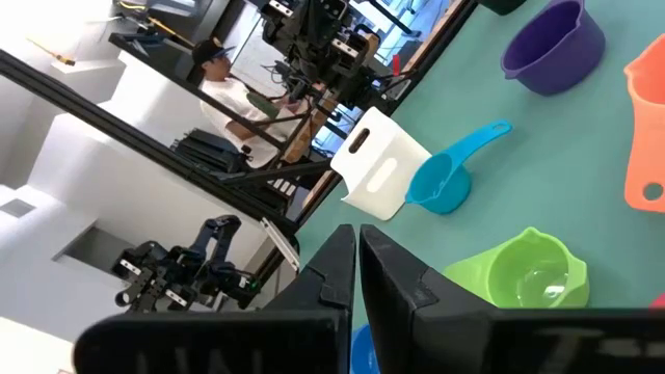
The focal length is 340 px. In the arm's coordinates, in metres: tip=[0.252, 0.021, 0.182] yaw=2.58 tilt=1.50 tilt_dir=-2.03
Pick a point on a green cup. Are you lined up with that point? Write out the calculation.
Green cup: pixel (527, 274)
Going straight down, the gripper lands: below the image
Offset right in the image ≈ -0.010 m
Offset up in the image ≈ 0.112 m
Image right, in the arm's axes = (cos(yaw), sin(yaw)) = (cos(2.58), sin(2.58)) = (-0.846, 0.533)
Image up, in the arm's axes = (-sin(yaw), cos(yaw)) = (-0.533, -0.846)
Move = offset right × image right + offset up × image up = -0.010 × (-0.846, 0.533) + 0.112 × (-0.533, -0.846) = (-0.051, -0.100) m
Goal = tip + move = (0.252, 0.021) + (-0.051, -0.100) = (0.201, -0.079) m
Length of the move = √((-0.051)² + (-0.100)²) = 0.112 m
Lined up (within 0.02 m)? 0.112 ≥ 0.02, so no
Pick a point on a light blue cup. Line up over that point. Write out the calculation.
Light blue cup: pixel (447, 191)
Going straight down, the gripper lands: below the image
Offset right in the image ≈ -0.022 m
Offset up in the image ≈ 0.246 m
Image right, in the arm's axes = (cos(yaw), sin(yaw)) = (cos(2.58), sin(2.58)) = (-0.846, 0.533)
Image up, in the arm's axes = (-sin(yaw), cos(yaw)) = (-0.533, -0.846)
Move = offset right × image right + offset up × image up = -0.022 × (-0.846, 0.533) + 0.246 × (-0.533, -0.846) = (-0.113, -0.220) m
Goal = tip + move = (0.252, 0.021) + (-0.113, -0.220) = (0.139, -0.199) m
Length of the move = √((-0.113)² + (-0.220)²) = 0.247 m
Lined up to begin with (within 0.02 m)? 0.247 ≥ 0.02, so no
